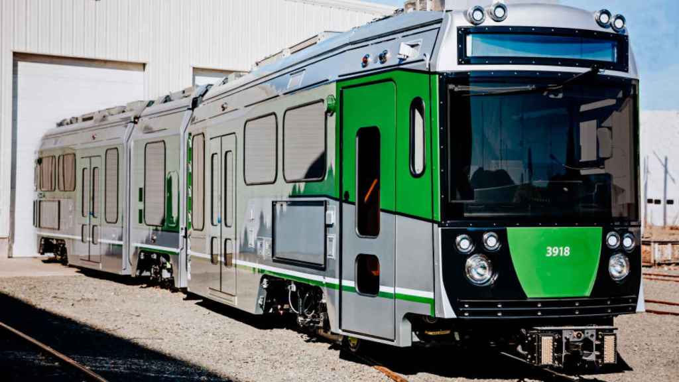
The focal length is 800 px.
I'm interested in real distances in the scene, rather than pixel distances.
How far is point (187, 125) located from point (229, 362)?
18.4ft

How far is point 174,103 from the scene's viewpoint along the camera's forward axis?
14023mm

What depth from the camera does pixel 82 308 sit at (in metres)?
13.2

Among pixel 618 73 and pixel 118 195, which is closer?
pixel 618 73

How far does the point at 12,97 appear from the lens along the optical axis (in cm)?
2395

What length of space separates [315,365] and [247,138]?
3348 millimetres

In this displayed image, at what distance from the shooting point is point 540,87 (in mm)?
6941

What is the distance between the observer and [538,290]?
270 inches

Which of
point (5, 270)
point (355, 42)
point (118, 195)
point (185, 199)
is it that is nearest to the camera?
point (355, 42)

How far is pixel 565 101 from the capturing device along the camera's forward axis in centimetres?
703

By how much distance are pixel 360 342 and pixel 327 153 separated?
1.97 m

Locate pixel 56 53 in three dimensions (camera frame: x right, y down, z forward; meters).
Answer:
(-8.53, -4.15, 24.25)

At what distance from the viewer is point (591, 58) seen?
7.21 m

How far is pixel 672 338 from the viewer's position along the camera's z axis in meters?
10.1

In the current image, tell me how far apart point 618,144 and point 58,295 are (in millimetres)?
11235

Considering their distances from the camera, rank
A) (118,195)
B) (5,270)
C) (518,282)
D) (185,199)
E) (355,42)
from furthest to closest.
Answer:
(5,270)
(118,195)
(185,199)
(355,42)
(518,282)

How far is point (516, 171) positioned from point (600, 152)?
87 cm

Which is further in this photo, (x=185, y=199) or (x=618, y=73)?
(x=185, y=199)

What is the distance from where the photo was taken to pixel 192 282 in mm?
12500

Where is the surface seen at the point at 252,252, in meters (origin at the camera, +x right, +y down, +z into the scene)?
(-1.09, 0.77, 10.08)

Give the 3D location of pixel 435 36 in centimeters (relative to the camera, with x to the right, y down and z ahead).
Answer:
(84, -136, 707)

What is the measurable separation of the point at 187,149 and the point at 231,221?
2.74 meters

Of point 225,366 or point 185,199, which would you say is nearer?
point 225,366
